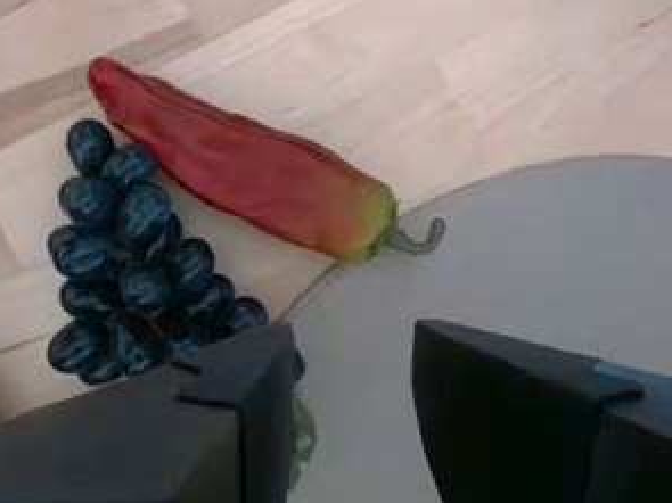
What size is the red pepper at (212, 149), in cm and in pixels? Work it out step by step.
Physical size ≈ 14.3 cm
Edge pixels: (96, 94), (425, 252)
Size in pixels = √((425 − 96)² + (252 − 94)²) = 365 px
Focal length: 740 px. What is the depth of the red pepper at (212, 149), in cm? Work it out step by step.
Depth = focal length × physical size ÷ size in pixels = 740 × 14.3 ÷ 365 = 29.0 cm
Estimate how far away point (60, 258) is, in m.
0.256
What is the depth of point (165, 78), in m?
0.295
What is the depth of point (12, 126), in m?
0.290
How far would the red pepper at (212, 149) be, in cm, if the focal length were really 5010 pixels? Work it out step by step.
Depth = focal length × physical size ÷ size in pixels = 5010 × 14.3 ÷ 365 = 196.3 cm
